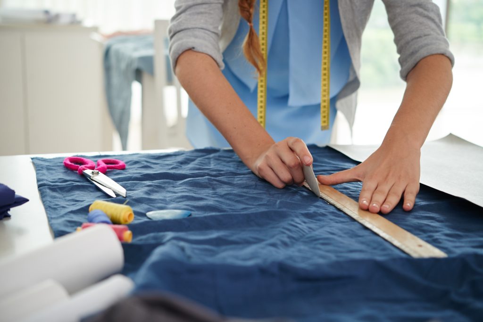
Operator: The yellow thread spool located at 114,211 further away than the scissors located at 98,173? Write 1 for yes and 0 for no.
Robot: 0
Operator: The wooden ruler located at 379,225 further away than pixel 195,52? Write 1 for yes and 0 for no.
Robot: 0
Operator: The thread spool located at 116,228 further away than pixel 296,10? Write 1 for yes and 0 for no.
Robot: 0
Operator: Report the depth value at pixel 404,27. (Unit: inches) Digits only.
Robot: 70.1
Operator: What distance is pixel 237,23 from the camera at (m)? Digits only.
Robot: 1.934
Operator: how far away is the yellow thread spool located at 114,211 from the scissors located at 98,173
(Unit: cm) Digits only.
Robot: 24.7
